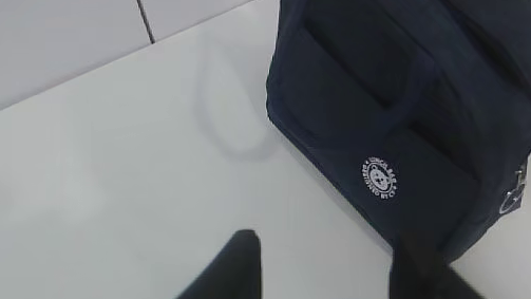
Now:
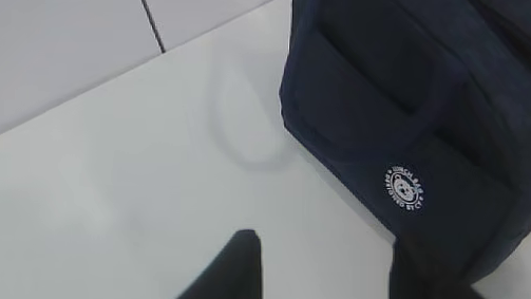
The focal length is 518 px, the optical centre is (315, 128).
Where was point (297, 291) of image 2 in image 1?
[275, 273]
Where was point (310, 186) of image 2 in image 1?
[292, 176]
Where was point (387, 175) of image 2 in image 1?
[364, 166]
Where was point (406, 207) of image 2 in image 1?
[381, 196]
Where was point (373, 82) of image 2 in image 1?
[354, 78]
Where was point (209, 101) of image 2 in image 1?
[196, 92]
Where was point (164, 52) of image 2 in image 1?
[153, 42]
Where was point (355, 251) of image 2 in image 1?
[331, 238]
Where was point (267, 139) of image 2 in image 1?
[252, 130]
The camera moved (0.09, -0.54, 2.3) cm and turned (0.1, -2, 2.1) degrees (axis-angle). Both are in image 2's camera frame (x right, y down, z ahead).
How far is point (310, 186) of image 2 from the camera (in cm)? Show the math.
Same point in image 1: (292, 176)
Lens distortion: small
Corrected for the turn = (292, 176) rotated by (-0.1, 2, -2.1) degrees = (312, 177)
Disparity in y = 177 - 186 = -9 px, too small to triangulate
Depth by eye ~ 45.8 cm
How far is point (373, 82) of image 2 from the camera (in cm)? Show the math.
Same point in image 1: (354, 78)
Lens distortion: small
Corrected for the turn = (354, 78) rotated by (-0.1, 2, -2.1) degrees = (370, 77)
Disparity in y = 77 - 82 = -5 px, too small to triangulate
Depth by eye ~ 34.6 cm
